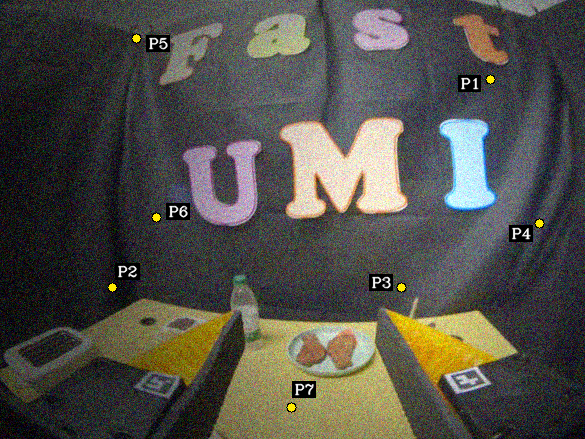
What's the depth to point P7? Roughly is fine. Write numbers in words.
thirty-nine centimetres
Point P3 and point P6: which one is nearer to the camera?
point P3
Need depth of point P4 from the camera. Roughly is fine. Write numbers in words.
sixty-two centimetres
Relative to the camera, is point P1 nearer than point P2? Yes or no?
yes
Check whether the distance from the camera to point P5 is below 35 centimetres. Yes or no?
no
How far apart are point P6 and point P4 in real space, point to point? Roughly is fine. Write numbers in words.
one hundred thirty-six centimetres
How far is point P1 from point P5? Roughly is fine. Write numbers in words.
one hundred fifty-two centimetres
